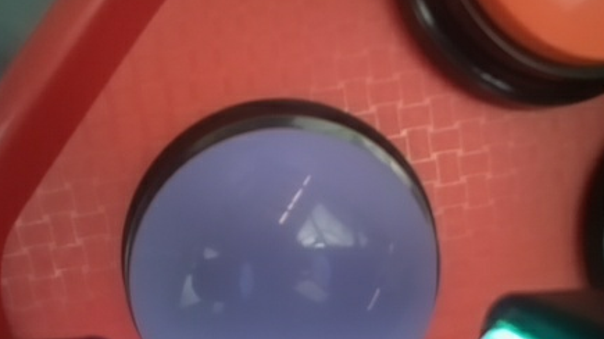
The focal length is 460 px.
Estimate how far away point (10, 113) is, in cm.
10.9
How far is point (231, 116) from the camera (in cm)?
11.1
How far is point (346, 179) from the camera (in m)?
0.100
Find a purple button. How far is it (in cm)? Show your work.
Pixel: (283, 277)
Endpoints: (125, 265), (438, 265)
Apparent size = 438 - 125 = 313 px
True size ~ 7.0 cm
Distance = focal length * true size / apparent size = 460 * 7.0 / 313 = 10.3 cm
